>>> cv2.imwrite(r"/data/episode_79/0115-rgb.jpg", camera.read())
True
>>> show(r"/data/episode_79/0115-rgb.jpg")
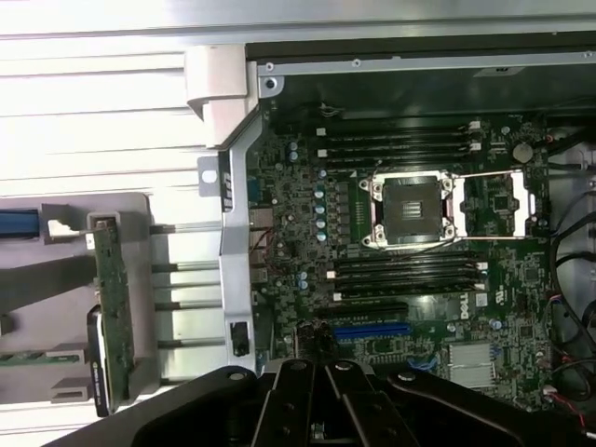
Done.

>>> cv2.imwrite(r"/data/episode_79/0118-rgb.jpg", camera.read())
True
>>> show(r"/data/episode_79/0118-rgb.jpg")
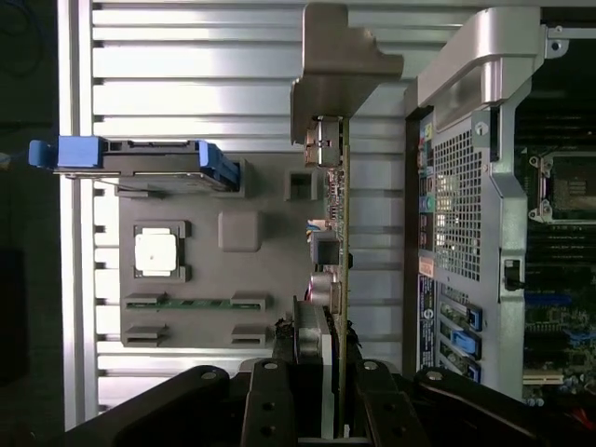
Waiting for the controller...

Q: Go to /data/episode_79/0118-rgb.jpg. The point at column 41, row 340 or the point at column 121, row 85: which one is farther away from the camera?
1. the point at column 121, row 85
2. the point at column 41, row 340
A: 2
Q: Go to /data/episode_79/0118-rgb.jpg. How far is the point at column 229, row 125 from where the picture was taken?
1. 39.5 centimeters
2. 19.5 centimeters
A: 1
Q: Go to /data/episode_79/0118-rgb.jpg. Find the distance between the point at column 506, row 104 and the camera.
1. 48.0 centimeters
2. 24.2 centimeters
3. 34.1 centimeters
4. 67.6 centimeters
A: 2
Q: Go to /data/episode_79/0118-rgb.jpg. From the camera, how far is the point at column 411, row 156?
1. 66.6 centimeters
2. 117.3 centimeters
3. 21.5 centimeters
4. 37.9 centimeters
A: 4
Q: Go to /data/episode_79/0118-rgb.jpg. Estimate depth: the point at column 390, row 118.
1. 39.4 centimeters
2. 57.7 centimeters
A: 1
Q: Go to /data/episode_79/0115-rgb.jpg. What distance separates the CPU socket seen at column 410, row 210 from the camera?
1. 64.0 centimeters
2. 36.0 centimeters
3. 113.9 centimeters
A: 2
